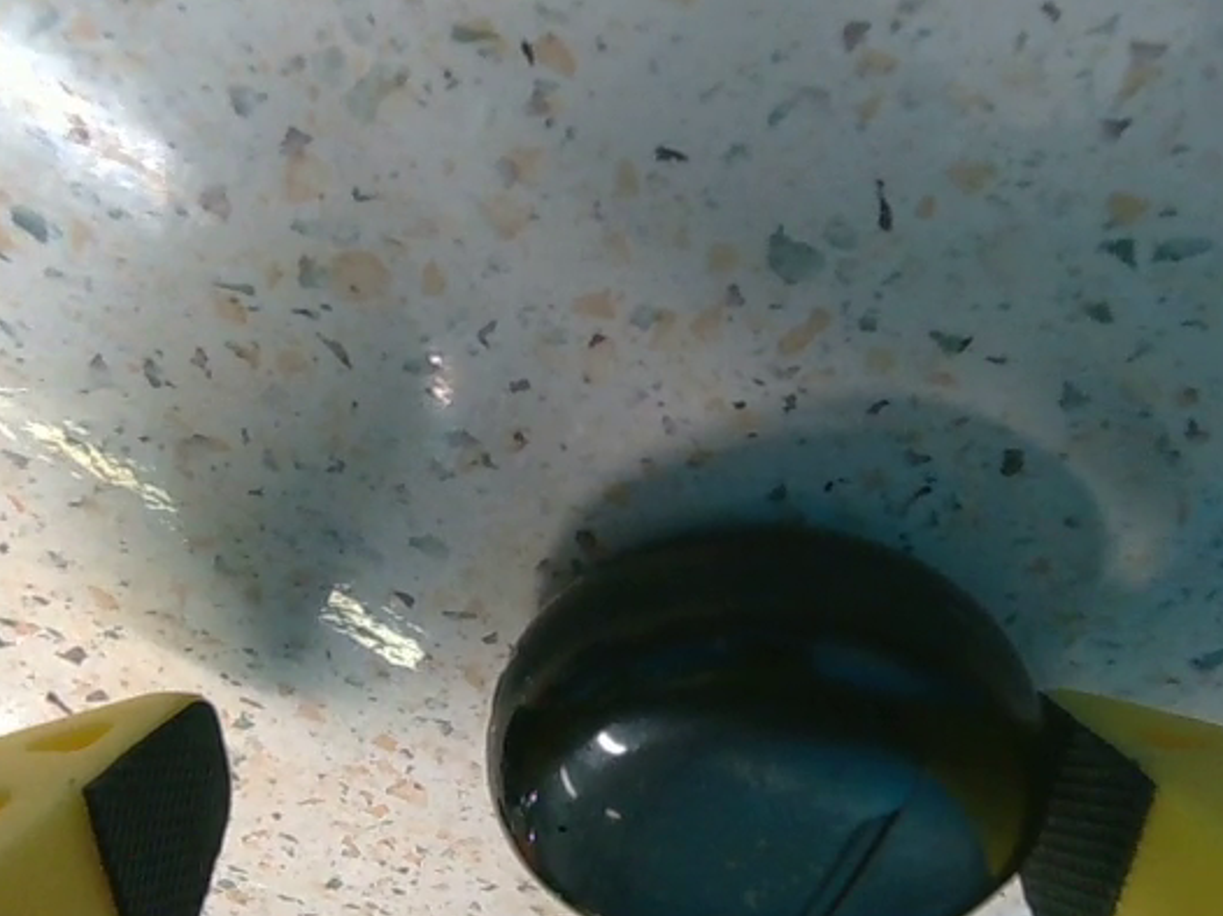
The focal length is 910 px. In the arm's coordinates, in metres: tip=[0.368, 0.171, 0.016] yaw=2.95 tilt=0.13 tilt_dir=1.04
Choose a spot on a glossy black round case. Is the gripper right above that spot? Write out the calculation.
Glossy black round case: pixel (768, 738)
Spot straight below the gripper: (609, 735)
Offset right in the picture: about 0.013 m
Offset up in the picture: about 0.020 m
Picture right, in the arm's axes = (cos(yaw), sin(yaw)) = (cos(2.95), sin(2.95)) = (-0.982, 0.190)
Picture up, in the arm's axes = (-sin(yaw), cos(yaw)) = (-0.190, -0.982)
Move = offset right * picture right + offset up * picture up = 0.013 * (-0.982, 0.190) + 0.020 * (-0.190, -0.982) = (-0.017, -0.017) m
New position = tip + move = (0.368, 0.171) + (-0.017, -0.017) = (0.351, 0.154) m
Length of the move = sqrt((-0.017)^2 + (-0.017)^2) = 0.024 m
Lined up (within 0.02 m)? 0.024 >= 0.02, so no
